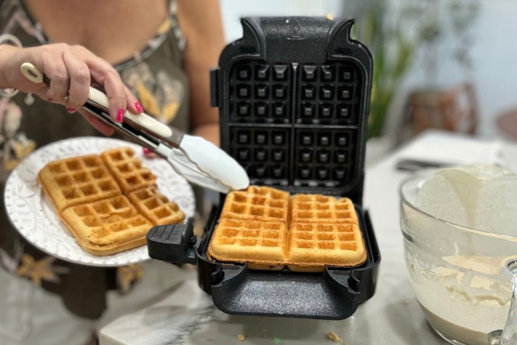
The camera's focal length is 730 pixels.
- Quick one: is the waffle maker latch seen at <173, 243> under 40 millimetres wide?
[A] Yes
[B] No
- [B] No
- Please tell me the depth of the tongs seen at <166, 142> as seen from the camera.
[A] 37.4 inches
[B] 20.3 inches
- [A] 37.4 inches
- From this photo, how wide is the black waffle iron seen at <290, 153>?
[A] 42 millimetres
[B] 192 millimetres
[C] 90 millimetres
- [B] 192 millimetres
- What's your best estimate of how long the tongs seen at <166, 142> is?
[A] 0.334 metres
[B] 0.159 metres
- [A] 0.334 metres
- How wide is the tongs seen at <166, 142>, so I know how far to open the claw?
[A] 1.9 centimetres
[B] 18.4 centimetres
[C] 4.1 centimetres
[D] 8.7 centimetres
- [C] 4.1 centimetres
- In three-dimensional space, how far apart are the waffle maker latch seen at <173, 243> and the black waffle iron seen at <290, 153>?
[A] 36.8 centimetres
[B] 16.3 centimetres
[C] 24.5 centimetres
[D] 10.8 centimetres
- [C] 24.5 centimetres
